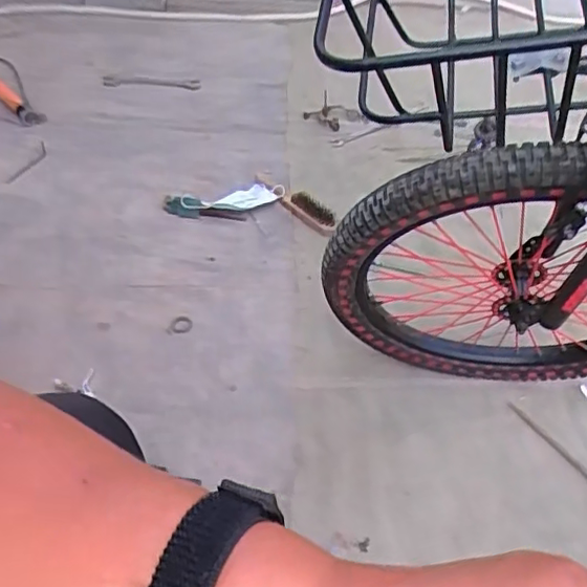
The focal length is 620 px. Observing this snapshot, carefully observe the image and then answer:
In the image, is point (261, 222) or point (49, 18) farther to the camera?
point (49, 18)

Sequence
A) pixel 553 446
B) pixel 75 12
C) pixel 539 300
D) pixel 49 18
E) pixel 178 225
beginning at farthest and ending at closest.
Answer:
pixel 75 12 > pixel 49 18 > pixel 178 225 > pixel 553 446 > pixel 539 300

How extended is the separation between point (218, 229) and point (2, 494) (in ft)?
3.412

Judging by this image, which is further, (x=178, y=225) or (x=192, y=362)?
(x=178, y=225)

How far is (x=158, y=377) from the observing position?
98.4cm

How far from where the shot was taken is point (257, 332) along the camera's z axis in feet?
3.452

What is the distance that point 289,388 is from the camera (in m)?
0.970

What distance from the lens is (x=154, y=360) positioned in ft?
3.299

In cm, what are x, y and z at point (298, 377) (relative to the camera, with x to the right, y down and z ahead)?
(0.7, 13.4, 98.7)

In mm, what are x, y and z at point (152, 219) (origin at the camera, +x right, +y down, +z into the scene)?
(-286, -150, 1265)

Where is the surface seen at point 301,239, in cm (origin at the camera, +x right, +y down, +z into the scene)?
(1.5, -10.3, 118.4)

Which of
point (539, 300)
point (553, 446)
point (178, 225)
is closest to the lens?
point (539, 300)

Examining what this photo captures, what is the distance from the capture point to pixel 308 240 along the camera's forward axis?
1.180 m

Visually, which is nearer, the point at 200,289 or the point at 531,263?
the point at 531,263

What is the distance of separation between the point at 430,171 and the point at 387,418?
0.438 metres

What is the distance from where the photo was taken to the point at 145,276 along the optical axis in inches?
45.16

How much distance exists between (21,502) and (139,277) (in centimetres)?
94.3

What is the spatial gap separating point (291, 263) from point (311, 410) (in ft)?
1.014

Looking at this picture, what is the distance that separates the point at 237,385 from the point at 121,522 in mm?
762

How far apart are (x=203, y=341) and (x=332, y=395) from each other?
0.784 ft

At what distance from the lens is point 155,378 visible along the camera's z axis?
3.223 feet

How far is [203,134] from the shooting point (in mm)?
1496

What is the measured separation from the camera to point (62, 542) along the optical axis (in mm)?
208
